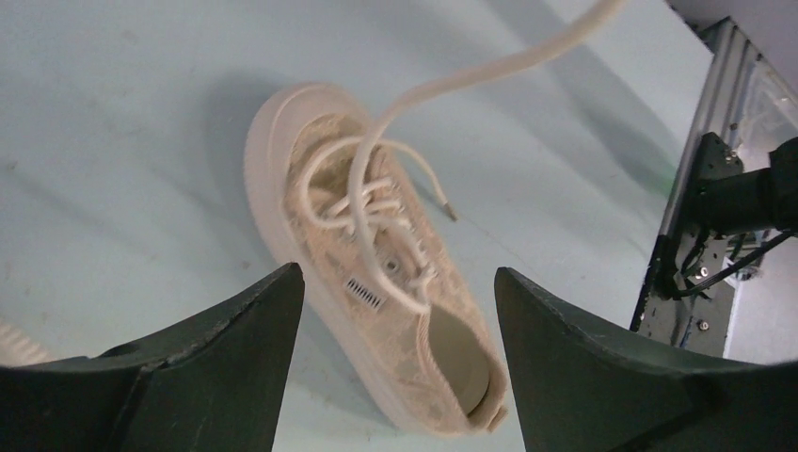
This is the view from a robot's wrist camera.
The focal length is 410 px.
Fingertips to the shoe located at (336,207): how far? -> Approx. 3.9in.
